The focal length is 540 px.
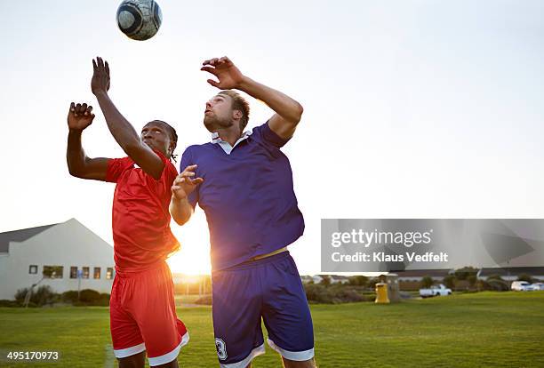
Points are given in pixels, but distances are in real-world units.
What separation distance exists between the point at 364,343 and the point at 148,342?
8.00m

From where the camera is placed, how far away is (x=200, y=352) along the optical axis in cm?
964

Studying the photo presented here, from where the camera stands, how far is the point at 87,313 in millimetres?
23266

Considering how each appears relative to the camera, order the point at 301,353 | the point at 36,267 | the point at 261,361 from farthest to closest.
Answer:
the point at 36,267 > the point at 261,361 > the point at 301,353

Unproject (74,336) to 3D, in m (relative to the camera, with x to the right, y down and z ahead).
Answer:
(-4.62, 3.56, 12.61)

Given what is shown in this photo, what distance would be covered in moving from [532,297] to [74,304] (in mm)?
27366

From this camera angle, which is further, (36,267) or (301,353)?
(36,267)

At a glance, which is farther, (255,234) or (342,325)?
(342,325)

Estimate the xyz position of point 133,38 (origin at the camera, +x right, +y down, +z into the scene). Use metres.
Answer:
(-1.27, -1.33, 4.95)

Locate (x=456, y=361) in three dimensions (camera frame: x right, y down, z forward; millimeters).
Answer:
(2903, 2791, 8500)

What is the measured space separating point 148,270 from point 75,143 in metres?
1.17

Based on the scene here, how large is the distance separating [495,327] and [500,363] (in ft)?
22.2

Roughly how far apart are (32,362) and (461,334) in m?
9.27

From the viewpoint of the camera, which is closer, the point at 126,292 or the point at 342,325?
the point at 126,292

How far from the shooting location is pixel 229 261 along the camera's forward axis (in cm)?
349

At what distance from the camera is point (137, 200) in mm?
4074

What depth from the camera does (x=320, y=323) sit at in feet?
55.0

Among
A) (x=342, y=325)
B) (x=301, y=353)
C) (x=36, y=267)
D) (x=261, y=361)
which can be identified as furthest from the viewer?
(x=36, y=267)

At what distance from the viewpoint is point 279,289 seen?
3383 mm

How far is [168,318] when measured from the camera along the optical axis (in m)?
3.86

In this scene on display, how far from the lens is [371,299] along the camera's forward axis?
31.2 meters

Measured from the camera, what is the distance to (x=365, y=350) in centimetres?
983

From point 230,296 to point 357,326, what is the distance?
1259cm
